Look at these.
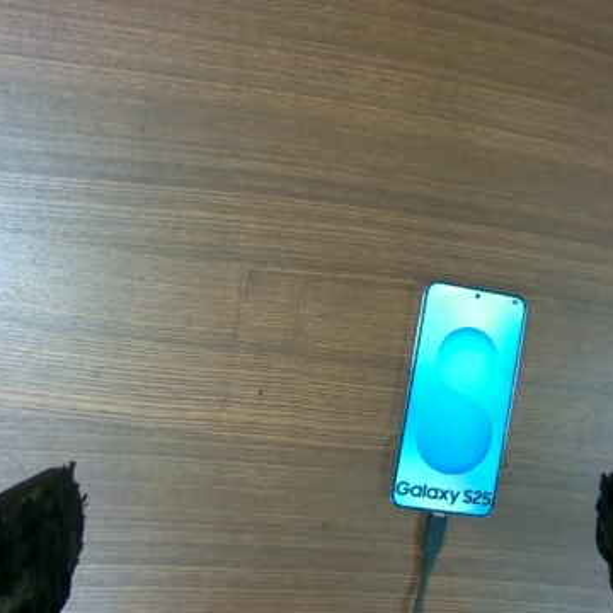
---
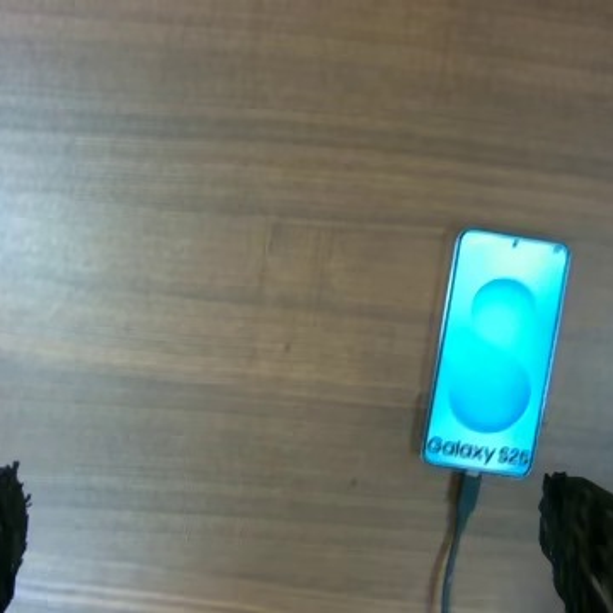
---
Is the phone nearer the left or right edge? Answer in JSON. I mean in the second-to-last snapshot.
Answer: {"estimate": "right"}
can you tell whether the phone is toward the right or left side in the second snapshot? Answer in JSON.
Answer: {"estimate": "right"}
